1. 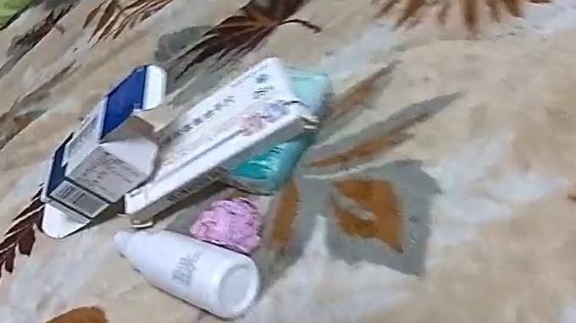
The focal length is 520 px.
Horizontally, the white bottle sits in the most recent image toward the left.
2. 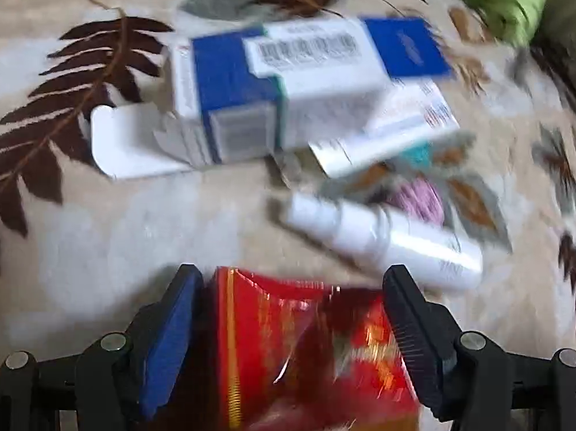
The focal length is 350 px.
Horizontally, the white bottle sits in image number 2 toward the right.
